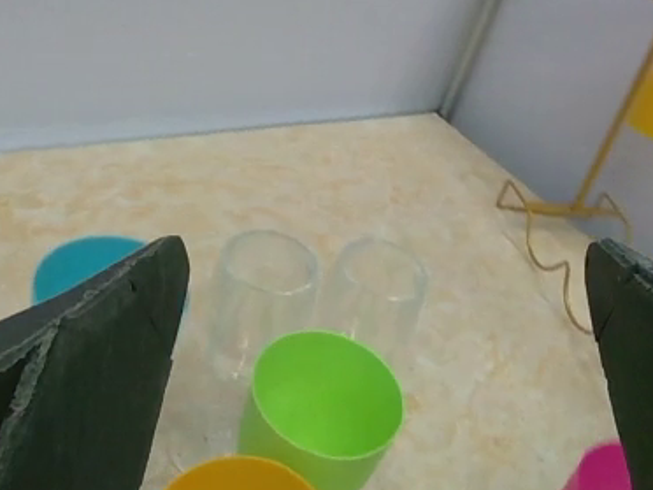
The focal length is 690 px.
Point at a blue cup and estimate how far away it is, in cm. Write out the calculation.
Pixel: (76, 260)
Opposite edges: (32, 286), (118, 236)
Size in pixels = sqrt((118 - 32)**2 + (286 - 236)**2) = 99 px
True size ~ 5.6 cm
Depth = focal length * true size / size in pixels = 690 * 5.6 / 99 = 39.0 cm
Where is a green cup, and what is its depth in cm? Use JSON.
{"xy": [325, 410], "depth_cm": 41.0}
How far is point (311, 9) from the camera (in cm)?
88.4
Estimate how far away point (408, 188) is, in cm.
88.9
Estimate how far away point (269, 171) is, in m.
0.819
